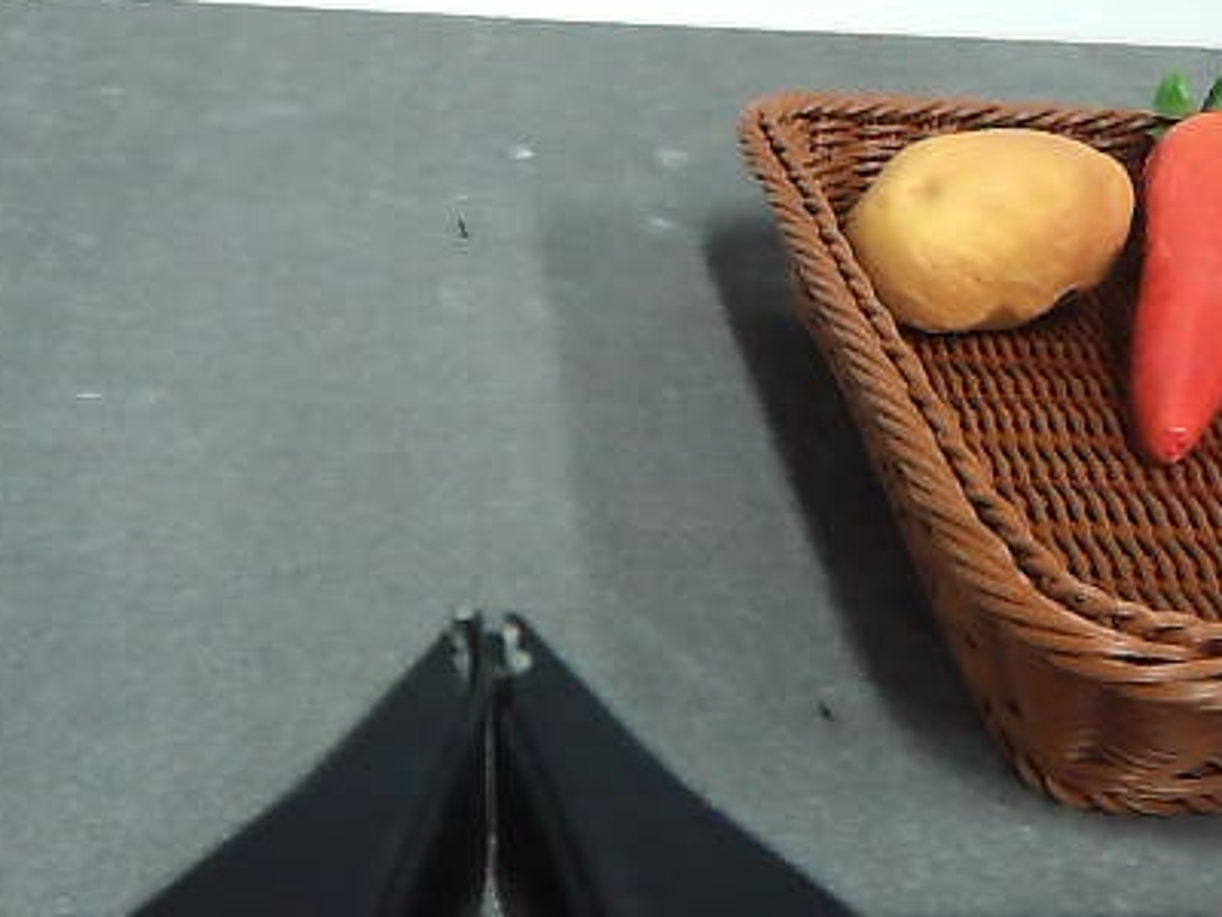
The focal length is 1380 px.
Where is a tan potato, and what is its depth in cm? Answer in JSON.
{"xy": [991, 227], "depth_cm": 40.8}
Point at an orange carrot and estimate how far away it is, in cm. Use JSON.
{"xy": [1196, 273], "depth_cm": 40.5}
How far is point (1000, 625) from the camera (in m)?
0.249
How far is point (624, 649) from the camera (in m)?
0.320
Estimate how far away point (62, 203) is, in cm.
50.5
